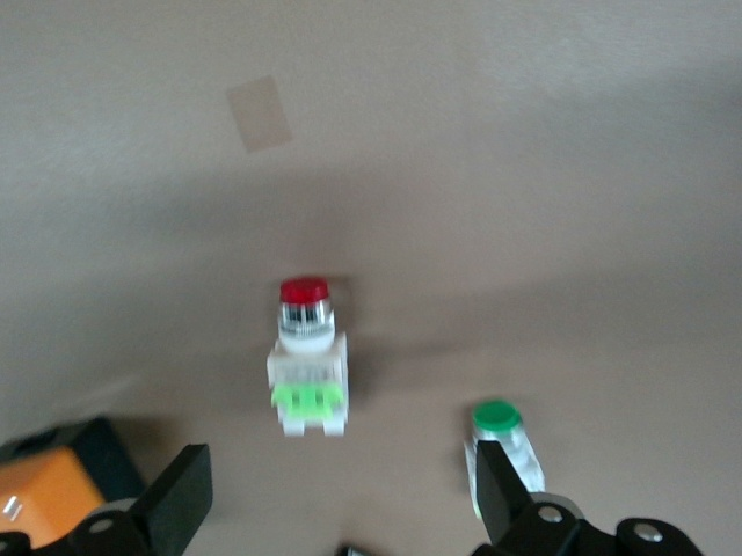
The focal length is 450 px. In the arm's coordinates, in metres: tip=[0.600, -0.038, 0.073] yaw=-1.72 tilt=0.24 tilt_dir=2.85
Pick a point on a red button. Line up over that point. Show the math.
Red button: at (308, 360)
Spot straight below the gripper: (360, 350)
Error right in the picture: about -0.022 m
Error up in the picture: about 0.008 m (as if seen from straight overhead; perspective puts the point's pixel below the landing spot)
Picture right, in the arm's axes = (cos(yaw), sin(yaw)) = (cos(-1.72), sin(-1.72)) = (-0.149, -0.989)
Picture up, in the arm's axes = (-sin(yaw), cos(yaw)) = (0.989, -0.149)
Move = error right * picture right + error up * picture up = -0.022 * (-0.149, -0.989) + 0.008 * (0.989, -0.149) = (0.011, 0.021) m
Target = tip + move = (0.600, -0.038) + (0.011, 0.021) = (0.611, -0.017) m
Length of the move = sqrt(0.011^2 + 0.021^2) = 0.024 m
Lined up before the move (within 0.02 m)? 0.024 >= 0.02, so no
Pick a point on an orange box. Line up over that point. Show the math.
Orange box: at (45, 491)
Spot straight below the gripper: (360, 350)
Error right in the picture: about -0.148 m
Error up in the picture: about -0.050 m
Picture right, in the arm's axes = (cos(yaw), sin(yaw)) = (cos(-1.72), sin(-1.72)) = (-0.149, -0.989)
Picture up, in the arm's axes = (-sin(yaw), cos(yaw)) = (0.989, -0.149)
Move = error right * picture right + error up * picture up = -0.148 * (-0.149, -0.989) + (-0.050) * (0.989, -0.149) = (-0.027, 0.154) m
Target = tip + move = (0.600, -0.038) + (-0.027, 0.154) = (0.573, 0.116) m
Length of the move = sqrt((-0.027)^2 + 0.154^2) = 0.156 m
Lined up before the move (within 0.02 m)? 0.156 >= 0.02, so no
